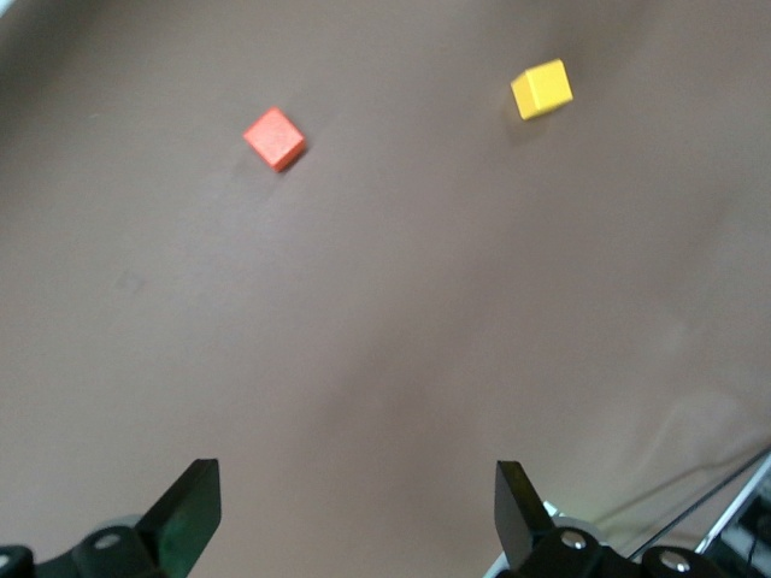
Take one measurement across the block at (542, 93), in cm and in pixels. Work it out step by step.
True size ≈ 5.5 cm
Edges: (534, 68), (549, 111)
Apparent size = sqrt((549 - 534)^2 + (111 - 68)^2) = 46 px
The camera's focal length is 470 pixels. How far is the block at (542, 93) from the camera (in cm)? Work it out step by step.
Depth = focal length * true size / apparent size = 470 * 5.5 / 46 = 56.2 cm
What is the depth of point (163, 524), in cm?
11.4
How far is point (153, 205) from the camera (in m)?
0.558
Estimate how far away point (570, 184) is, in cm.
64.5
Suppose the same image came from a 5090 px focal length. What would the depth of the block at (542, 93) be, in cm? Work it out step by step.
Depth = focal length * true size / apparent size = 5090 * 5.5 / 46 = 608.6 cm
